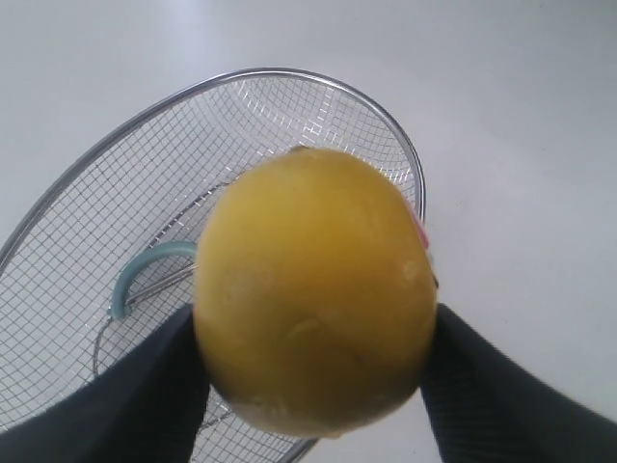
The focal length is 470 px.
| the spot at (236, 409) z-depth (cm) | 10 |
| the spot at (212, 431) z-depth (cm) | 28 |
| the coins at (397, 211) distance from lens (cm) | not visible |
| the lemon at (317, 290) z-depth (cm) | 9 |
